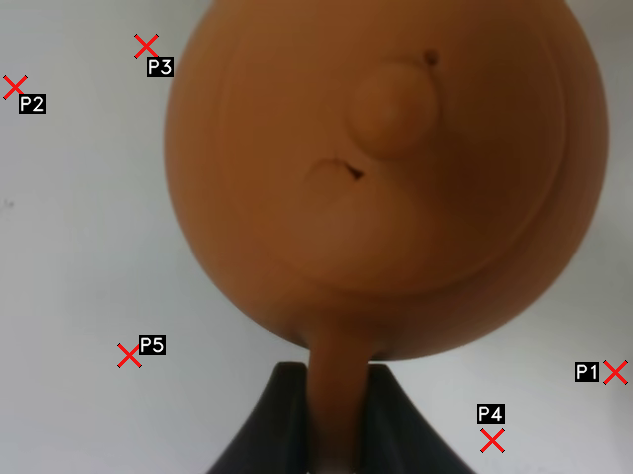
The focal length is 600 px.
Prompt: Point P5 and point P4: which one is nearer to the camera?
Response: point P4

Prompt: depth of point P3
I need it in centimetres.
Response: 27.2 cm

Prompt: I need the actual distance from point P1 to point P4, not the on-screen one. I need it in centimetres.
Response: 7.8 cm

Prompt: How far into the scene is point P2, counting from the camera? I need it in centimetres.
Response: 27.7 cm

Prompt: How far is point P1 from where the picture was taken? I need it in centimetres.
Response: 20.5 cm

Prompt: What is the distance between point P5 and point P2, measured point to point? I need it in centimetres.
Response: 13.8 cm

